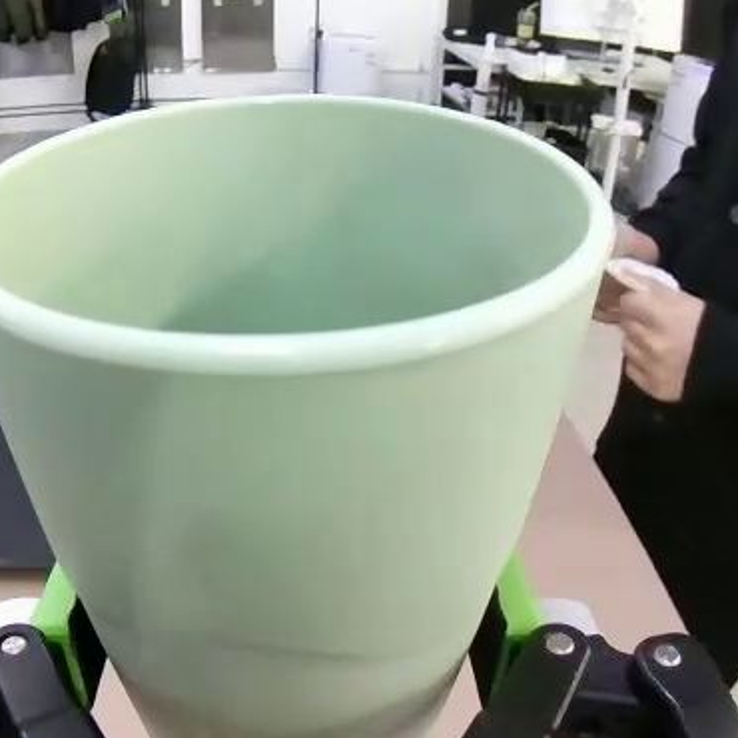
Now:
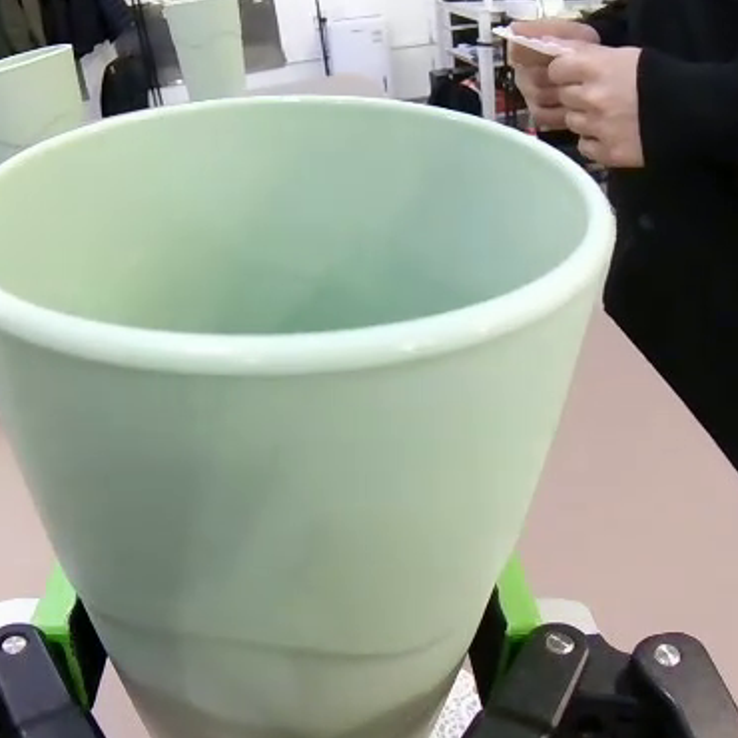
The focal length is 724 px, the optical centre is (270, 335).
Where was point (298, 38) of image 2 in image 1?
[291, 47]
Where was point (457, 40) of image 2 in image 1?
[449, 79]
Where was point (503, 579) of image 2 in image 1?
on the gripper
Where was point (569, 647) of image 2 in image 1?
on the gripper
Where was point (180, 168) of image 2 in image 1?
moved
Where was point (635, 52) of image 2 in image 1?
[699, 306]
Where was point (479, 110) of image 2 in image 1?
hidden
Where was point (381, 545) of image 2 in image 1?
on the gripper
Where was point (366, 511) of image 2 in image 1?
on the gripper
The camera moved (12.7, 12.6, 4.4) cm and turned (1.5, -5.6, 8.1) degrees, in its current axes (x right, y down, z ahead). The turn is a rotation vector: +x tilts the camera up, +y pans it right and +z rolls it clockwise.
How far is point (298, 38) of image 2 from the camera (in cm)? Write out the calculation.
In image 1: (291, 47)
Lens distortion: too large to triangulate
Estimated depth ≈ 407.8 cm
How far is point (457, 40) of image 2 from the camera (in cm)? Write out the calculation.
In image 1: (449, 79)
Lens distortion: too large to triangulate
Estimated depth ≈ 340.0 cm
